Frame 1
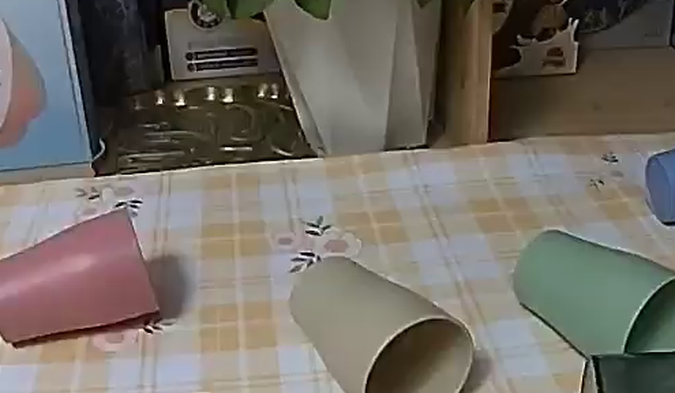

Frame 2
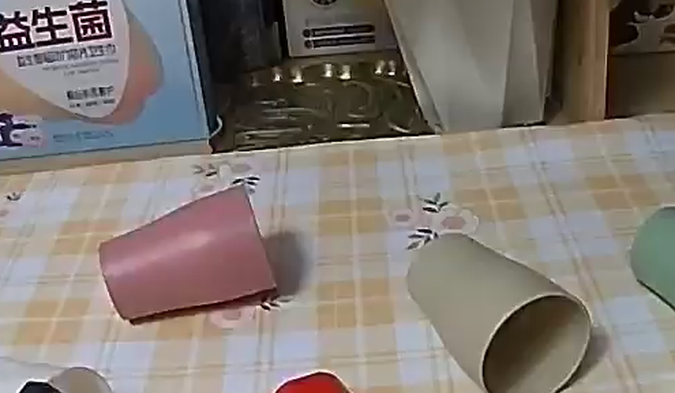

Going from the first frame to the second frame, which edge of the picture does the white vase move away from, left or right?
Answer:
Left.
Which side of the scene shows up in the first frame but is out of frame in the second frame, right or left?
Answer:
Right.
